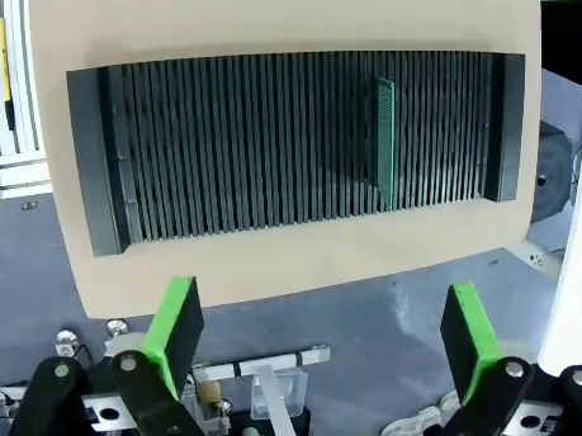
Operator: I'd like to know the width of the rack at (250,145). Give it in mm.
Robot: 175 millimeters
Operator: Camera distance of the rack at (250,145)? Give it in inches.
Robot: 17.4 inches
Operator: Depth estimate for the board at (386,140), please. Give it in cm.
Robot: 44.1 centimeters
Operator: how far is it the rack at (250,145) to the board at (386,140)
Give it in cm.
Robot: 13.3 centimeters
